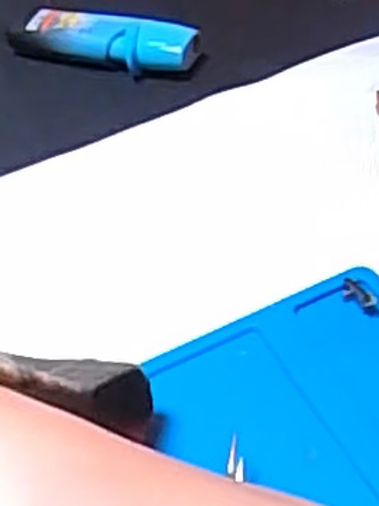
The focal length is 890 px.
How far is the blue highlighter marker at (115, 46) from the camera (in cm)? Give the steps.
Edge pixels: (8, 33), (200, 56)
Real size across the view: about 8.0 cm
Apparent size = sqrt((200 - 8)^2 + (56 - 33)^2) = 193 px
Distance = focal length * real size / apparent size = 890 * 8.0 / 193 = 36.9 cm
